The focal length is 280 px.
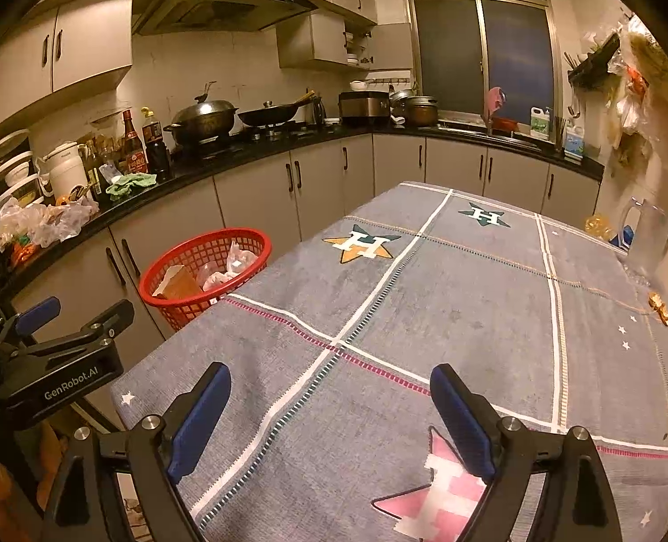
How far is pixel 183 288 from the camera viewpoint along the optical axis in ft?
1.010

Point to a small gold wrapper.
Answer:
[659,305]

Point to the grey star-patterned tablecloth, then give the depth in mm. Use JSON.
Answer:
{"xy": [447, 303], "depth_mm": 267}

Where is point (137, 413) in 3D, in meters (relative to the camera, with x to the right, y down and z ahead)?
(-0.167, 0.117, 0.163)

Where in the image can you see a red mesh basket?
(188, 303)

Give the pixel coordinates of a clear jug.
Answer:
(648, 240)

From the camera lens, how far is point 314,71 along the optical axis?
5.492 ft

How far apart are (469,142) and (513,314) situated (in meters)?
1.408

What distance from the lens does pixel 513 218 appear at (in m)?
0.458

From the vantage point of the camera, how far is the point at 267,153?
0.996m

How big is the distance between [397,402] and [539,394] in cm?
12.8

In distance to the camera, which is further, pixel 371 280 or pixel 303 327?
pixel 371 280

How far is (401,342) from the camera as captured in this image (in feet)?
0.747

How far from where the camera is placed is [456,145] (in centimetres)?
133.3

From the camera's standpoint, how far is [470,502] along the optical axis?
0.107 m

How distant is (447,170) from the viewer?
143.8cm

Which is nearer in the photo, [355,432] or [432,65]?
[355,432]

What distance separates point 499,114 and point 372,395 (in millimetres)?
2115

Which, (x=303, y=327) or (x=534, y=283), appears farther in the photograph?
(x=534, y=283)

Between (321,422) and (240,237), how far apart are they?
35.1cm

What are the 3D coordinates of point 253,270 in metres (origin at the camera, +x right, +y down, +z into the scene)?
(-0.097, -0.001, 0.319)
